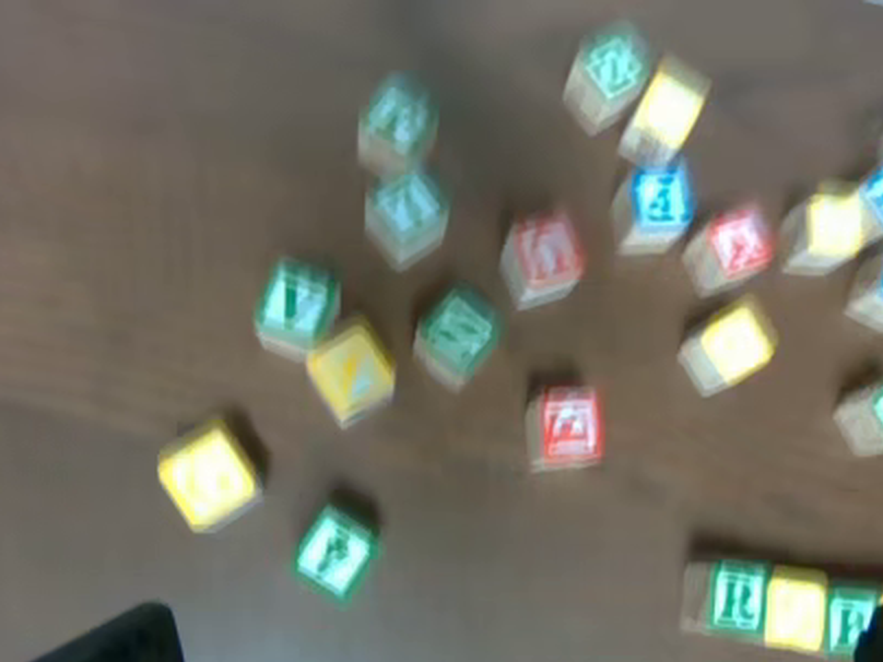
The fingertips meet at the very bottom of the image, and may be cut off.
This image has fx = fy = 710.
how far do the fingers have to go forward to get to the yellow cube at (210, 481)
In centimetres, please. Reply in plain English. For the fingertips to be even with the yellow cube at (210, 481), the arm must advance 18.1 cm.
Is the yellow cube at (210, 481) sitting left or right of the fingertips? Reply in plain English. To center on the yellow cube at (210, 481), the arm must translate left.
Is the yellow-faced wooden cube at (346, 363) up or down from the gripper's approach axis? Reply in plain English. In the gripper frame, pointing straight at the yellow-faced wooden cube at (346, 363) requires the gripper to move down.
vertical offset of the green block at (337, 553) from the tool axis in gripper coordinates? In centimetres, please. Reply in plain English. The up/down move of the end effector in its own frame that lines it up with the green block at (337, 553) is 12.3 cm down.
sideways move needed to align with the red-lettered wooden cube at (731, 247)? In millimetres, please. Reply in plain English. In the left-right direction, the red-lettered wooden cube at (731, 247) is displaced from the claw by 113 mm to the right.
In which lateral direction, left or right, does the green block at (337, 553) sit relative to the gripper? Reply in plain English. Compared with the jaws, the green block at (337, 553) is off to the left.
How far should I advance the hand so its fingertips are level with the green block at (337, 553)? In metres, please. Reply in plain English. The forward distance from the fingertips along the gripper's axis to the green block at (337, 553) is 0.172 m.
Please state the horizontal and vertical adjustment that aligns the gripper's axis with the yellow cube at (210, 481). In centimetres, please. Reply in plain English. Aligning the claw with the yellow cube at (210, 481) in the gripper frame takes 12.8 cm to the left and 9.3 cm down.
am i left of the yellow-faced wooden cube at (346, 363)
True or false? False
